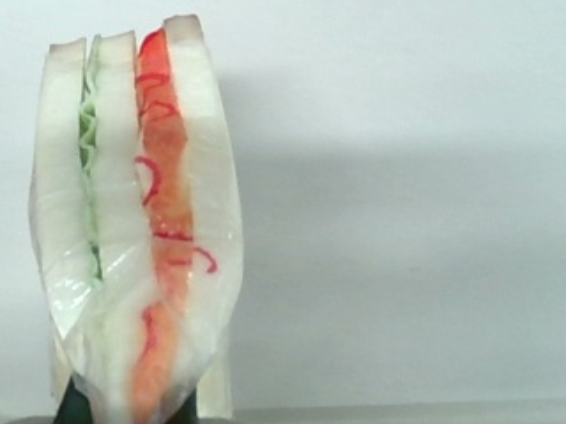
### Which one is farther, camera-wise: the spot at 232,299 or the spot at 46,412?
the spot at 46,412

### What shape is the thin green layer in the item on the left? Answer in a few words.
a narrow, wavy strip

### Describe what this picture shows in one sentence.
A sandwich with green and orange-red fillings, covered in clear plastic, is held up at the left in front of a plain whitish background.

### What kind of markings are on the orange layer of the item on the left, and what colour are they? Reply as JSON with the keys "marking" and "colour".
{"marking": "thin curved lines", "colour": "red"}

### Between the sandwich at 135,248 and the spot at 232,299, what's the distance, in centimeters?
about 2.3 cm

